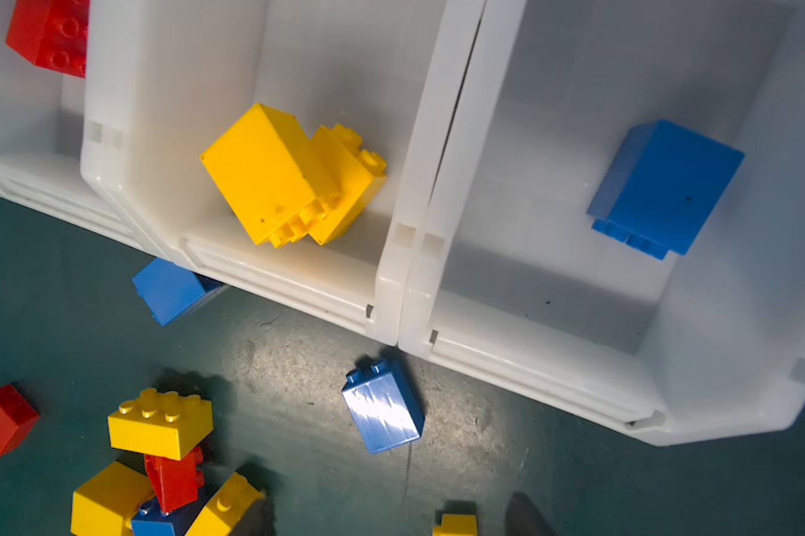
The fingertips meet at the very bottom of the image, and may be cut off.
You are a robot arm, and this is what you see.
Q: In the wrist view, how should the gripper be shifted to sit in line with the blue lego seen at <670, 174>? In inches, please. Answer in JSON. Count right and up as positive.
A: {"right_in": 4.3, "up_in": 2.1}
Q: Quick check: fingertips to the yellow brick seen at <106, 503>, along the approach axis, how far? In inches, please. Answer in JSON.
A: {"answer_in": 4.6}
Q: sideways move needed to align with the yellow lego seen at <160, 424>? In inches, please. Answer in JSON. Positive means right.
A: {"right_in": -4.9}
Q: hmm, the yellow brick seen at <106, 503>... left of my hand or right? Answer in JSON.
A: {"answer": "left"}
